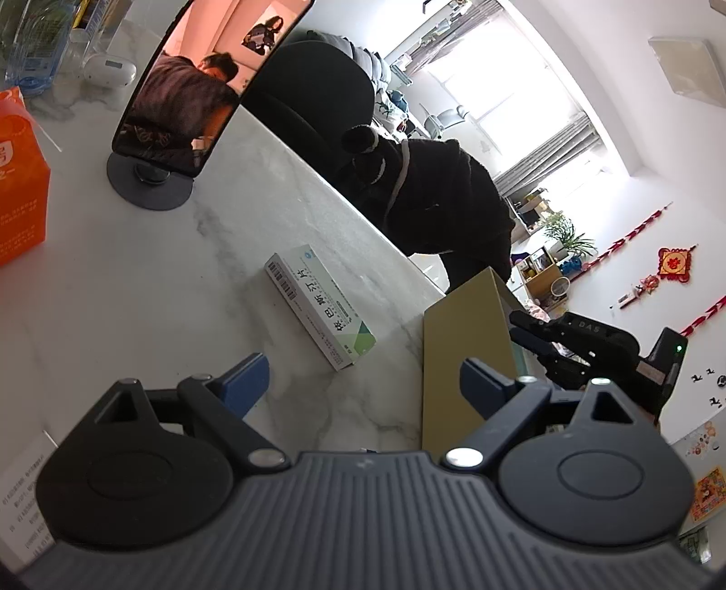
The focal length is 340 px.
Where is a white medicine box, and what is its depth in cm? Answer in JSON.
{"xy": [320, 311], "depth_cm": 28.3}
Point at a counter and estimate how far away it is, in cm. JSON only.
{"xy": [136, 295], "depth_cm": 18.7}
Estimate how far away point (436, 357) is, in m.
0.379
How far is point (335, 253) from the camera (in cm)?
39.3
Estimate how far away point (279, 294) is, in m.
0.291
